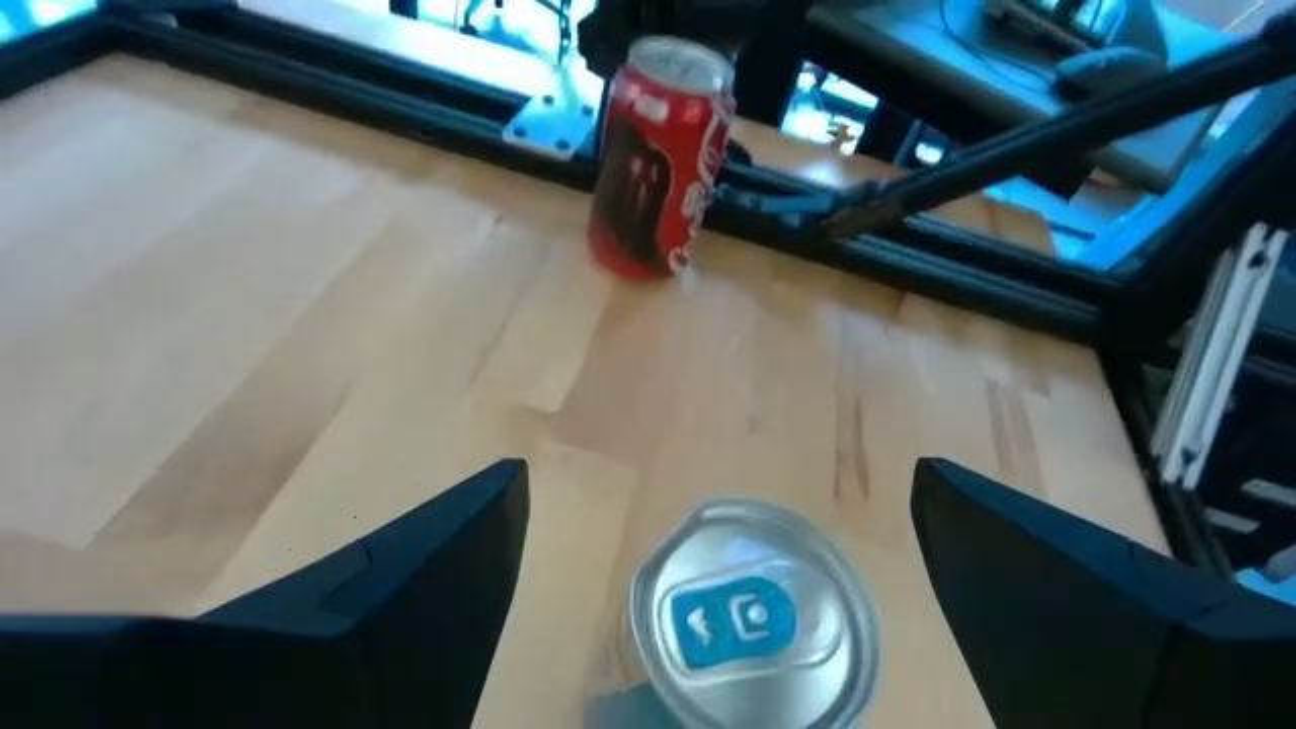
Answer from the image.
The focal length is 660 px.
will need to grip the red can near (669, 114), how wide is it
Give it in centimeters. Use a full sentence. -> The real width of the red can near (669, 114) is roughly 6.4 cm.
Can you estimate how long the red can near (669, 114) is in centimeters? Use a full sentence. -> The overall length of the red can near (669, 114) works out to 12.8 cm.
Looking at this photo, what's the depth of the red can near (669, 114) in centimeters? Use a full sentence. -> Along the camera's viewing axis, the red can near (669, 114) is 31.8 cm out.
